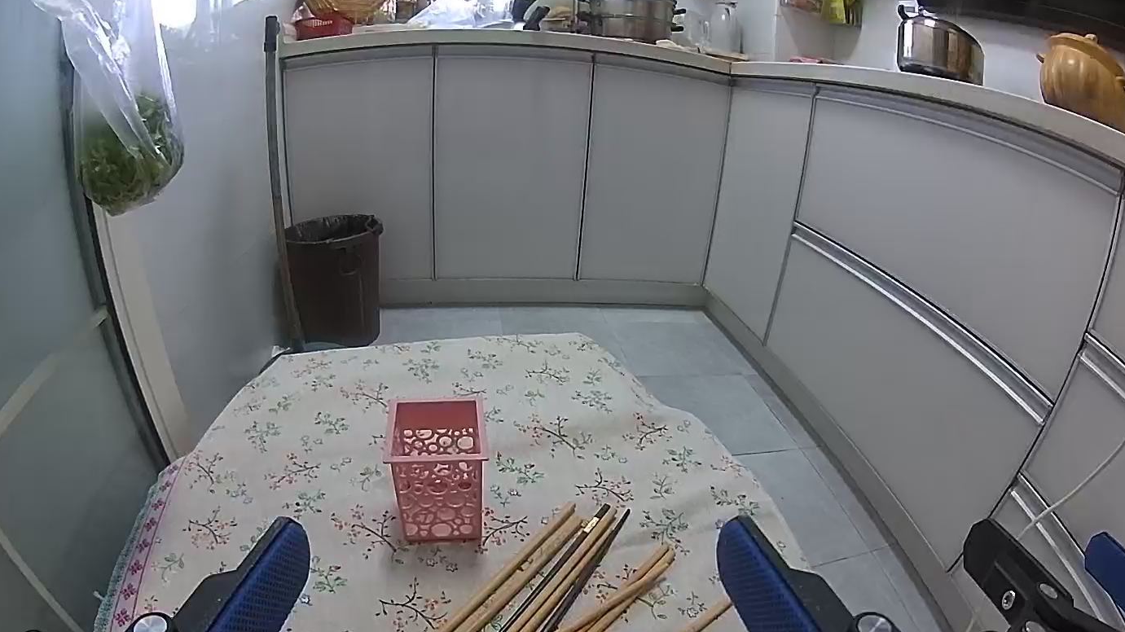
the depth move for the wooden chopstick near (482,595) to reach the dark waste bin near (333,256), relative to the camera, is farther
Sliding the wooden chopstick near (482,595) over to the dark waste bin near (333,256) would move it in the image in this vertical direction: up.
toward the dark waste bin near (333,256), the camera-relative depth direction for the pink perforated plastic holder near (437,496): farther
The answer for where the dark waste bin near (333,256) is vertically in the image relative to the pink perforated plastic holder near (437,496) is up.
